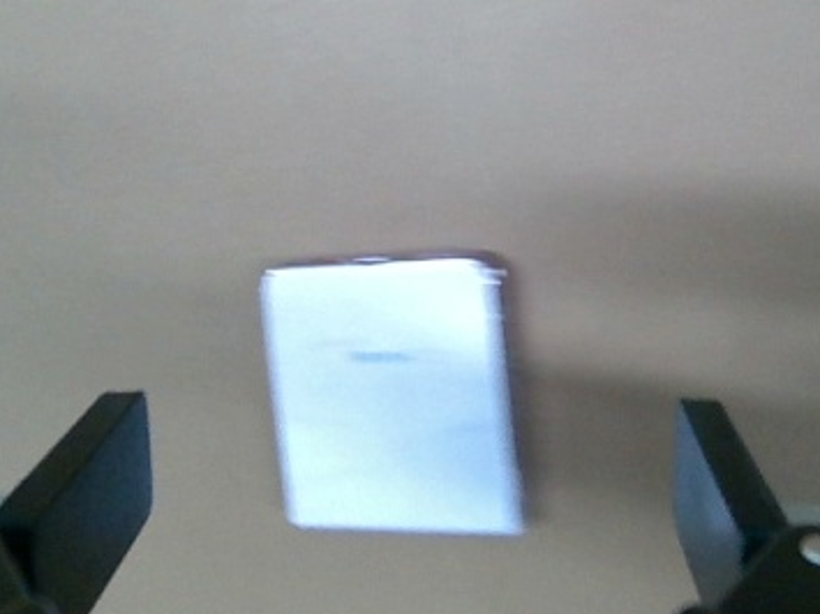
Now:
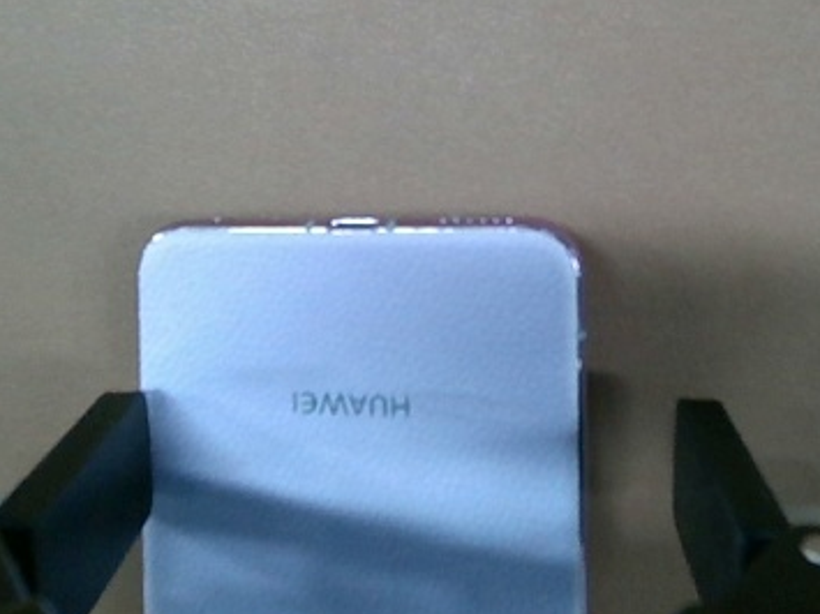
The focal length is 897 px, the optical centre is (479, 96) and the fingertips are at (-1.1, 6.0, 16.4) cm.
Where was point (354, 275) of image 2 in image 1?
[371, 289]
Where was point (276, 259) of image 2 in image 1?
[337, 286]
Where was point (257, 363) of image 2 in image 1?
[328, 337]
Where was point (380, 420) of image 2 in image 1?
[394, 366]
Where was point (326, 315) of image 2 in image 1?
[364, 314]
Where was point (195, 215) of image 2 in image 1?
[287, 255]
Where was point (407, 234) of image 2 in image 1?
[397, 266]
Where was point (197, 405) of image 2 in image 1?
[298, 360]
